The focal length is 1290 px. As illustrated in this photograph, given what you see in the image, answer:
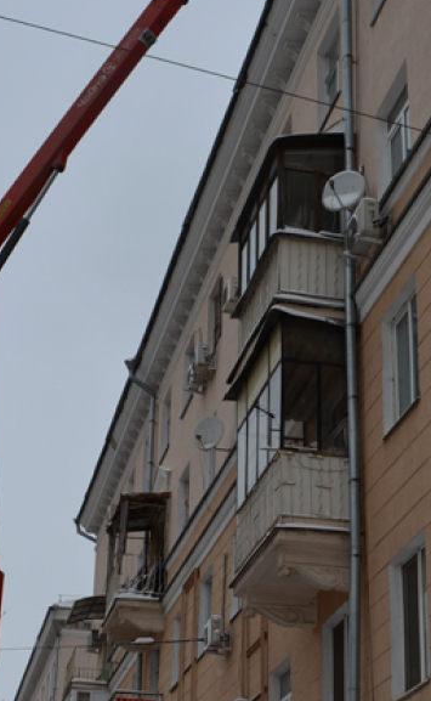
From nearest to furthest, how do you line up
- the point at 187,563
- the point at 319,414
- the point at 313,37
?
the point at 319,414 < the point at 313,37 < the point at 187,563

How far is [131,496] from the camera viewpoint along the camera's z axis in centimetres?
2955

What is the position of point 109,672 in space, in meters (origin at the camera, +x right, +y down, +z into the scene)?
(-3.04, 9.16, 36.27)

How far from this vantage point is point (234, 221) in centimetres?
2594

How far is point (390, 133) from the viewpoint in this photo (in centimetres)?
1736

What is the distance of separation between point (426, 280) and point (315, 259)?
3.33m

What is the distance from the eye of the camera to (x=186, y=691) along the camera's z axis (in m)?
25.0

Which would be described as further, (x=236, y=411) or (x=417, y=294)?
(x=236, y=411)

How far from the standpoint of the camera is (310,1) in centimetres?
2117

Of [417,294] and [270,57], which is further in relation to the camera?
[270,57]

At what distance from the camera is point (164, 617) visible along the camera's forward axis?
1111 inches

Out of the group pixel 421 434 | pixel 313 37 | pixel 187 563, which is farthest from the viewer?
pixel 187 563

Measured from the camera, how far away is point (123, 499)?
29.9 m

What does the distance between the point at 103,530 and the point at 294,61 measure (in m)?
22.6

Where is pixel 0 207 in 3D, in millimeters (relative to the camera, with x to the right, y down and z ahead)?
(-2353, -1544, 14699)

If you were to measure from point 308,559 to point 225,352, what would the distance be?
9775 millimetres

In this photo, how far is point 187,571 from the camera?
26.2m

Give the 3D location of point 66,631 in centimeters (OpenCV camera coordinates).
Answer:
(-566, 1057, 4823)

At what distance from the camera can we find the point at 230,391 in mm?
19855

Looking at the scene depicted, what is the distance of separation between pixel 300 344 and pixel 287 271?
3.31 feet

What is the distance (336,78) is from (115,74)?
18.6 feet

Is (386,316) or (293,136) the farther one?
(293,136)

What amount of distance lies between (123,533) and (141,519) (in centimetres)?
58
